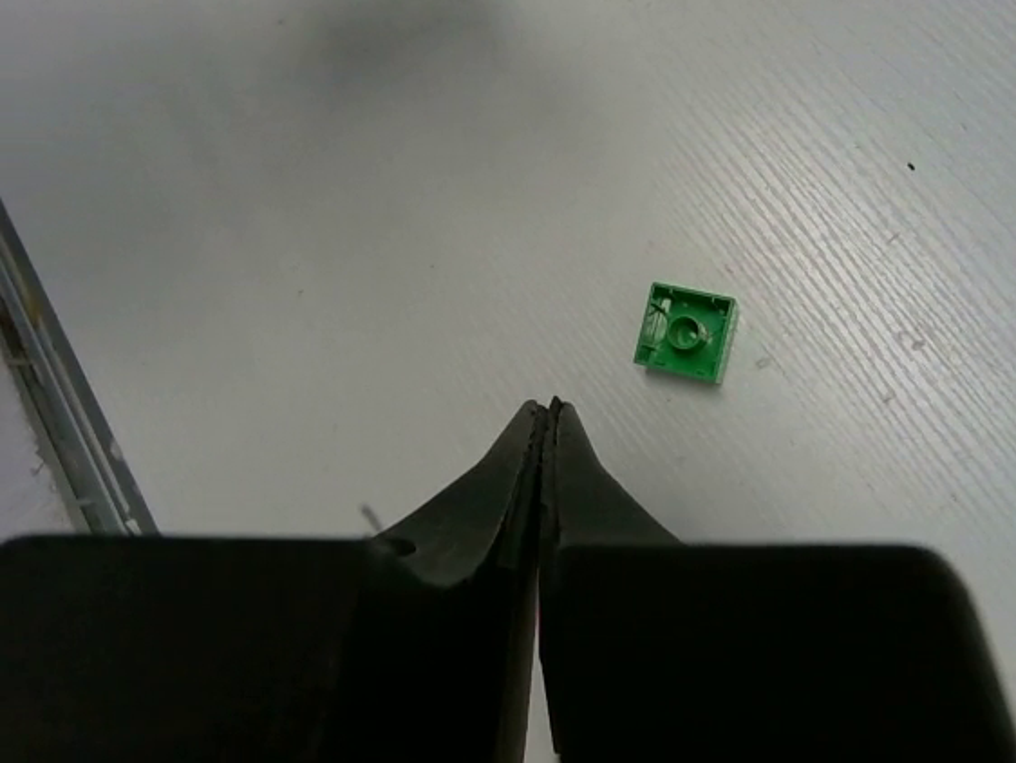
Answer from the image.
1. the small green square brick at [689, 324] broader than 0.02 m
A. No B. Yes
B. Yes
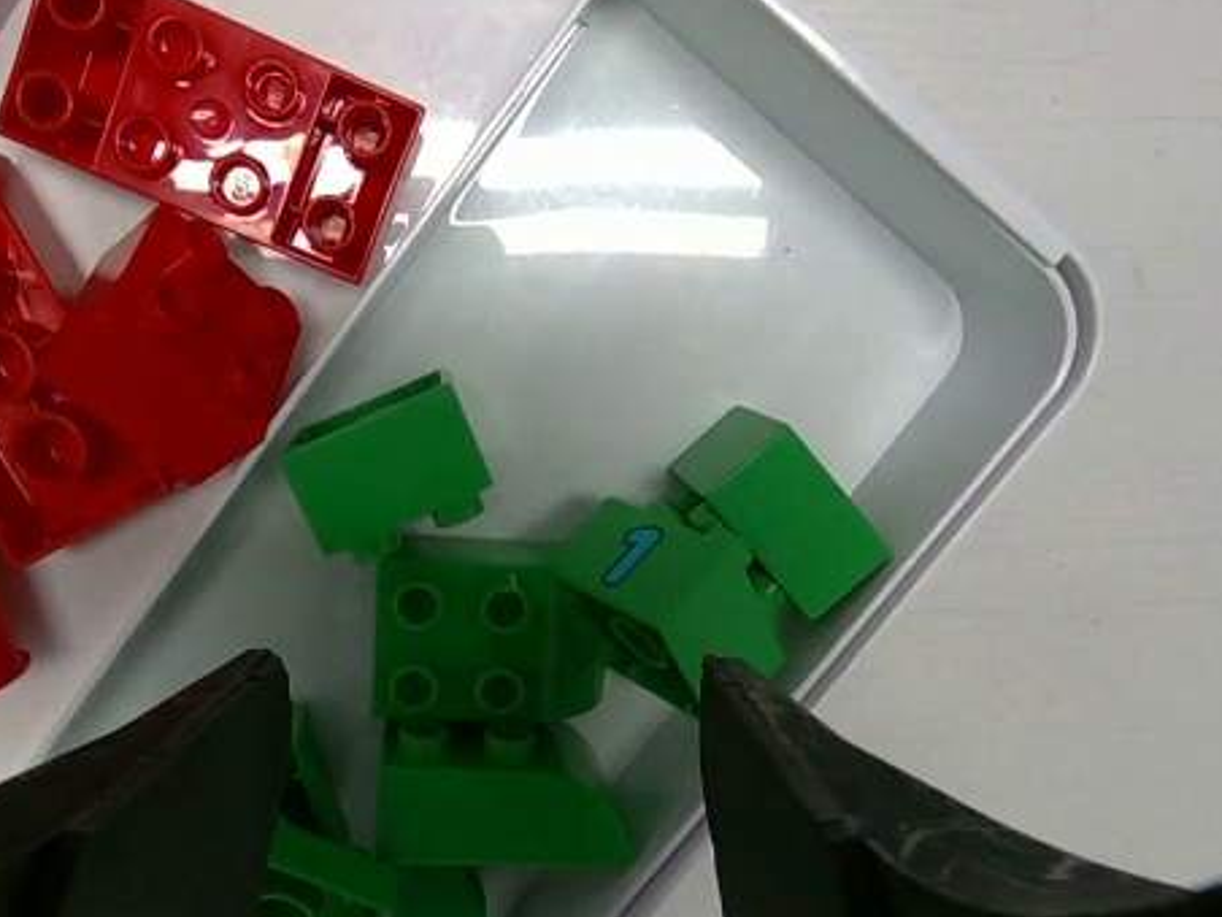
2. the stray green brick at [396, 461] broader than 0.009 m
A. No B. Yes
B. Yes
